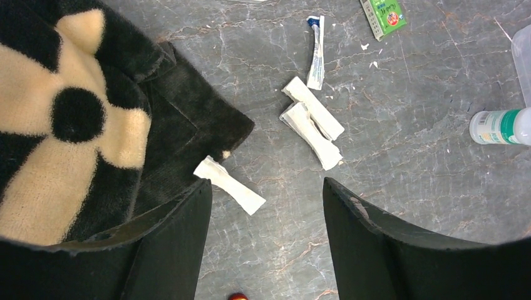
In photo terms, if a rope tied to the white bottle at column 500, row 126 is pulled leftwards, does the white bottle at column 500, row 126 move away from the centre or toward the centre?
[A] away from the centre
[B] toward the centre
[B] toward the centre
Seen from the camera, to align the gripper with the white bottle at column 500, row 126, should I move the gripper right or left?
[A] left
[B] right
[B] right
